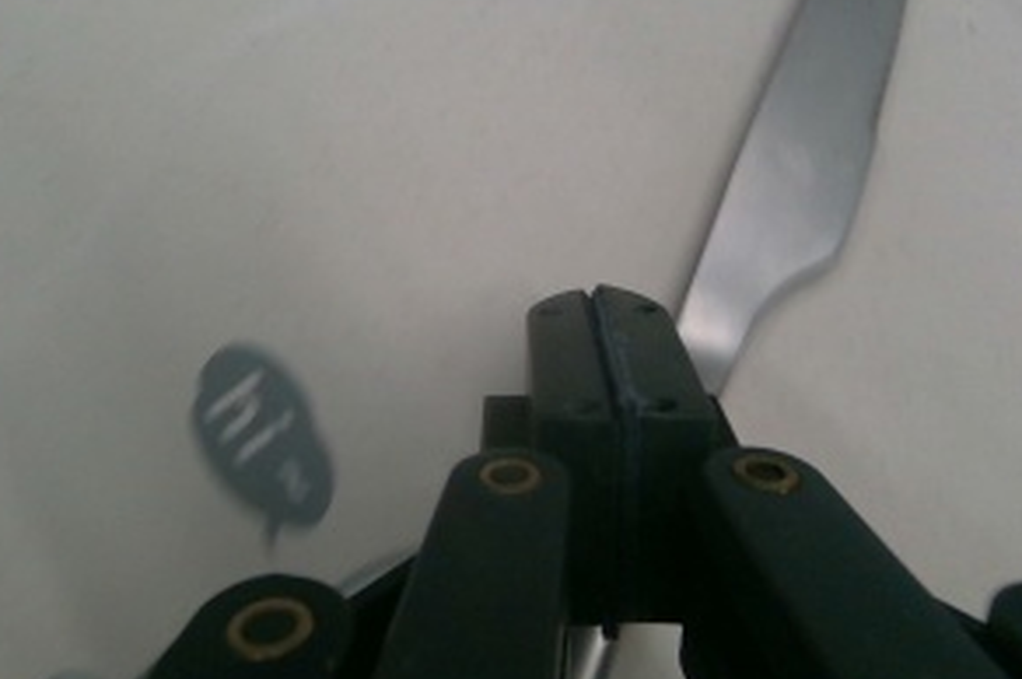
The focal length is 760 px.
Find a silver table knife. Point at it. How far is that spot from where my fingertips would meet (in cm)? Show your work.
Where the fingertips would meet: pixel (580, 351), depth ~ 11.2 cm
Silver table knife: pixel (806, 152), depth ~ 13.1 cm
Ahead = object depth - fingertip depth = 13.1 - 11.2 = 1.9 cm
Right of the fingertips ~ 4.0 cm
Down from the fingertips ~ -3.3 cm
Straight-line distance = sqrt(ahead**2 + right**2 + down**2) = sqrt(1.9**2 + 4.0**2 + (-3.3)**2) = 5.5 cm
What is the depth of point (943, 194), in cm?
12.8
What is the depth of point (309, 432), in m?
0.120
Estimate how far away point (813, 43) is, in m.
0.136
